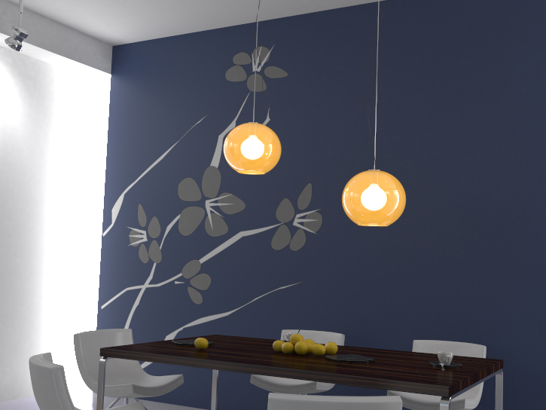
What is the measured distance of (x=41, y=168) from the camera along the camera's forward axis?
21.6 ft

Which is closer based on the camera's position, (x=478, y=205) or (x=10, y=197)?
(x=478, y=205)

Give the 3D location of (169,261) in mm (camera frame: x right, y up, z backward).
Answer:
(-976, -537, -6360)

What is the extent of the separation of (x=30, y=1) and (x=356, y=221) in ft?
12.7

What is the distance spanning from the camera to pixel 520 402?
461 centimetres

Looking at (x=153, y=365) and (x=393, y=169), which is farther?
(x=153, y=365)

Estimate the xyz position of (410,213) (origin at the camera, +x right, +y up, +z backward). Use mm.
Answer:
(1081, -68, -5181)

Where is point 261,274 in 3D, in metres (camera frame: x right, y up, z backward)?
(-0.10, -0.61, -5.82)

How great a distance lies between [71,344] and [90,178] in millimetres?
1710

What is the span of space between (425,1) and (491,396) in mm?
3081

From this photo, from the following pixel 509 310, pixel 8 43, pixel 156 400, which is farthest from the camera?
pixel 156 400

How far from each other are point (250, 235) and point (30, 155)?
2288 mm

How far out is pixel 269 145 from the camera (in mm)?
4027

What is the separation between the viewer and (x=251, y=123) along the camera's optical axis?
4109 mm

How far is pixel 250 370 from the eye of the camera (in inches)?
132

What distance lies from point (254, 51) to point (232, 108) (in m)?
0.55

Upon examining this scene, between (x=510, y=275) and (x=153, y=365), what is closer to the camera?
(x=510, y=275)

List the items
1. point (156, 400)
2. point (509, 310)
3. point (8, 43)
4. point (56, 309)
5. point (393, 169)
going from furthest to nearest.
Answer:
point (56, 309) > point (156, 400) > point (8, 43) > point (393, 169) > point (509, 310)

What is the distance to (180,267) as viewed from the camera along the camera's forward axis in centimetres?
629

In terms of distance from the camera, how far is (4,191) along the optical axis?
6.24 m

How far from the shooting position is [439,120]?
16.9 feet

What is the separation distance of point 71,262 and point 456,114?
4.09 metres

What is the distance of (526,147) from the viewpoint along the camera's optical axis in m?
4.78
